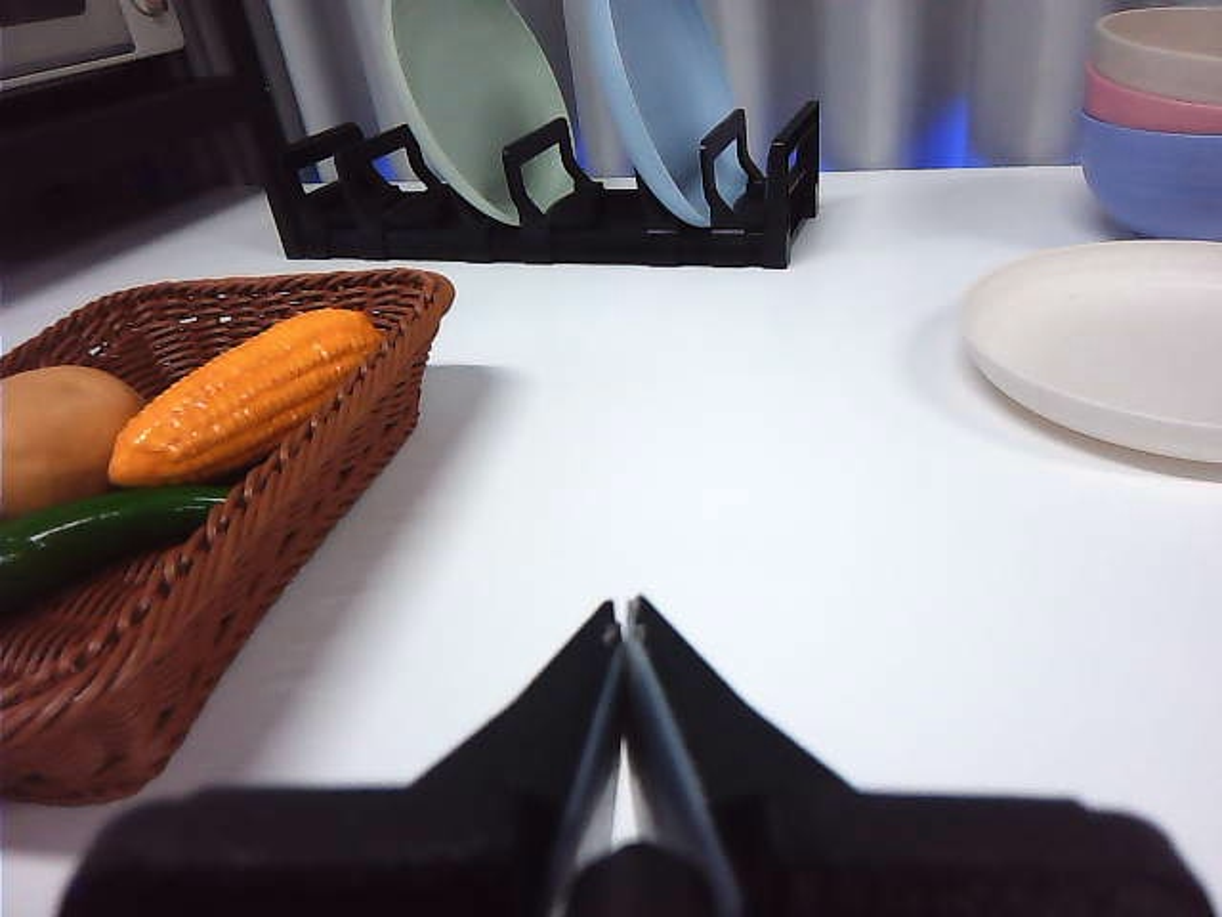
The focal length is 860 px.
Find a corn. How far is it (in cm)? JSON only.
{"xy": [251, 392], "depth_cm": 33.9}
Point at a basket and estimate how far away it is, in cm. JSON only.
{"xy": [289, 480], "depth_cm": 27.1}
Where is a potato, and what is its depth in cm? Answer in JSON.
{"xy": [58, 436], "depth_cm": 30.9}
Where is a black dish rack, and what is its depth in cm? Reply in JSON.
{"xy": [556, 201], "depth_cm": 64.5}
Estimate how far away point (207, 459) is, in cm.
32.5
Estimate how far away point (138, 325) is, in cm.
43.0
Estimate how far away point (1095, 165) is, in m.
0.498
